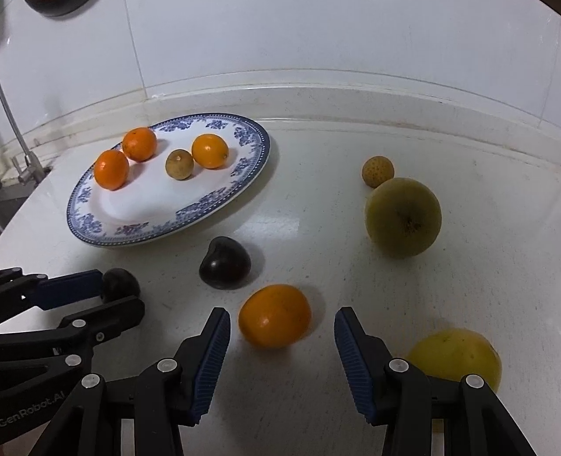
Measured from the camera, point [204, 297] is 15.1 centimetres away.
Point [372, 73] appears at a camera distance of 26.8 centimetres.
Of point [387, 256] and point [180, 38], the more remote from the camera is point [180, 38].
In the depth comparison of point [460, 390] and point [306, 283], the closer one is point [460, 390].
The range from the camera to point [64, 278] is 12.1 centimetres.
